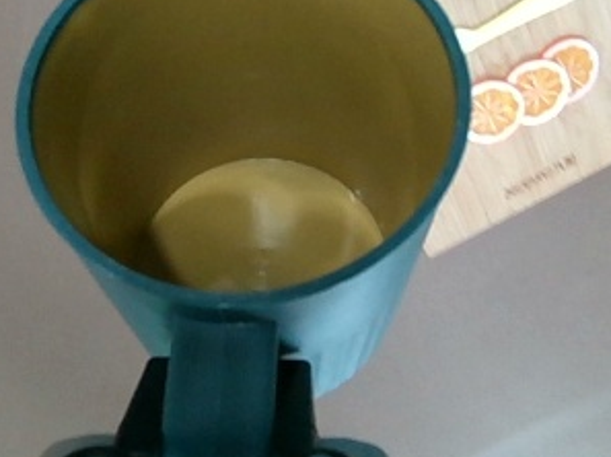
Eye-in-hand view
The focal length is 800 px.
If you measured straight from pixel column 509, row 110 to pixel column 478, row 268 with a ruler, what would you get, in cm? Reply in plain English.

The Euclidean distance from pixel column 509, row 110 to pixel column 478, row 268 measures 16.9 centimeters.

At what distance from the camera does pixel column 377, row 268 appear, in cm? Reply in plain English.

Pixel column 377, row 268 has a depth from the camera of 12.8 centimeters.

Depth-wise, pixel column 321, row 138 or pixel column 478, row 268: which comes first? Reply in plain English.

In this photo, of pixel column 321, row 138 and pixel column 478, row 268, the one closer to the camera is pixel column 321, row 138.

